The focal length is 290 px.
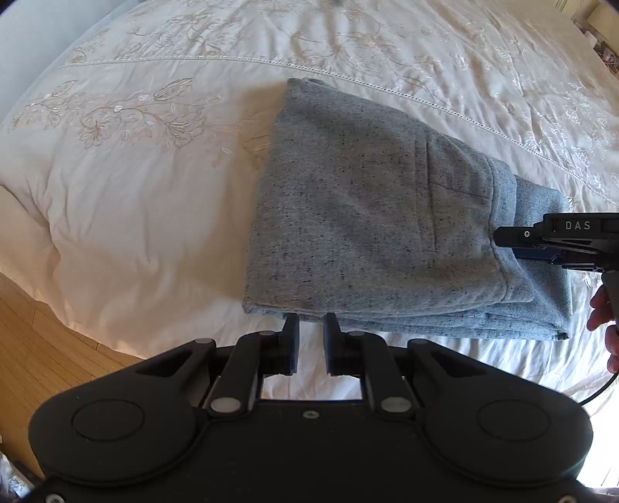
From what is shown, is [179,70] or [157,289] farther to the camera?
[179,70]

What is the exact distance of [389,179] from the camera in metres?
0.224

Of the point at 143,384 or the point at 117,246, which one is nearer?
the point at 143,384

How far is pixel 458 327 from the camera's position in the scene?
0.215 meters

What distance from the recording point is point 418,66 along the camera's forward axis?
0.340 m

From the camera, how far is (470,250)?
0.213m

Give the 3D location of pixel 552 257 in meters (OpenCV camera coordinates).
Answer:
(0.225, 0.005, 0.200)

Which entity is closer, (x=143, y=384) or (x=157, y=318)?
(x=143, y=384)

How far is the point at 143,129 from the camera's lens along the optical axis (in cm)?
28.3

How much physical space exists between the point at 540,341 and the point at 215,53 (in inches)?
21.31

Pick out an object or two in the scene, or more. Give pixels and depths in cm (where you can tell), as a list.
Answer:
- wooden floor (38, 340)
- cream embroidered bedspread (155, 193): 25.5 cm

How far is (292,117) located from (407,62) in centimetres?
23.1

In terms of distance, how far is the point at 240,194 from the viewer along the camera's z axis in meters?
0.256

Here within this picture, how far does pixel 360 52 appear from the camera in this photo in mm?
343

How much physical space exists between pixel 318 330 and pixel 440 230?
0.411ft

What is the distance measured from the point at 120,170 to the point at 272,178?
0.612 ft

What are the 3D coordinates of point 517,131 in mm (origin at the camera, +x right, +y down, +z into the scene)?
(295, -172, 311)

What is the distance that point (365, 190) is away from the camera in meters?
0.219
